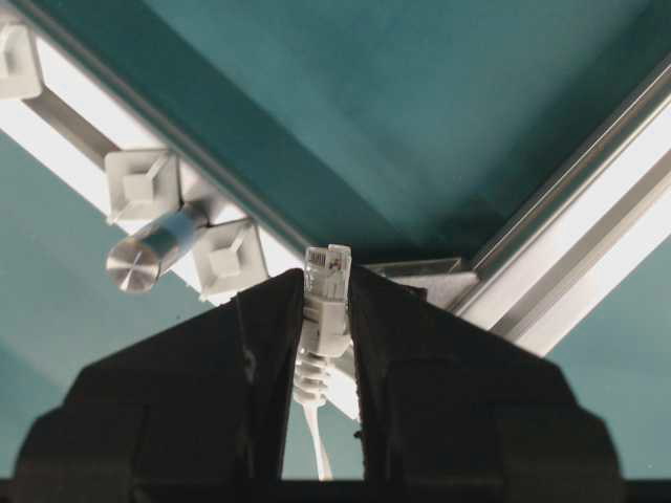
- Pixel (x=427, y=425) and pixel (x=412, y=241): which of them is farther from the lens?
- Pixel (x=412, y=241).
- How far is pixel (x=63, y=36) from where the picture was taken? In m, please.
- 0.204 m.
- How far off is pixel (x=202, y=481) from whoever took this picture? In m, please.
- 0.067 m.
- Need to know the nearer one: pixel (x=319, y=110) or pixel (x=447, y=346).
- Pixel (x=447, y=346).
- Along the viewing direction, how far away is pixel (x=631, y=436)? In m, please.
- 0.243 m.
